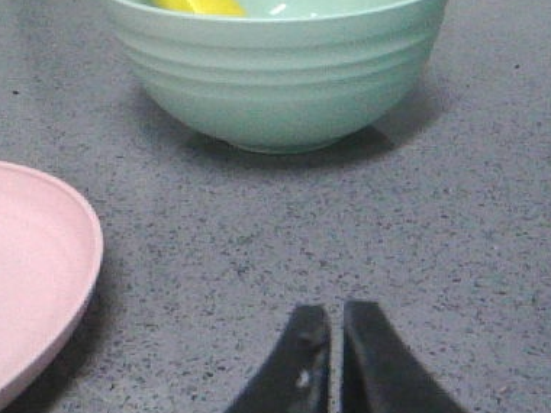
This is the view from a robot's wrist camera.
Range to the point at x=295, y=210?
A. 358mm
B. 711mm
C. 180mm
A
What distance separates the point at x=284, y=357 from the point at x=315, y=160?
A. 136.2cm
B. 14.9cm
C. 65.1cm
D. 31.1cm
D
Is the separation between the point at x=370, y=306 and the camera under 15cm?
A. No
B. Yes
B
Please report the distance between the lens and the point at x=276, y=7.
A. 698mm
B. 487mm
B
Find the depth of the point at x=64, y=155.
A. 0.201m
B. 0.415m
B
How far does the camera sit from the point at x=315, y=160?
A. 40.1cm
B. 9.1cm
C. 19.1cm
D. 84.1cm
A
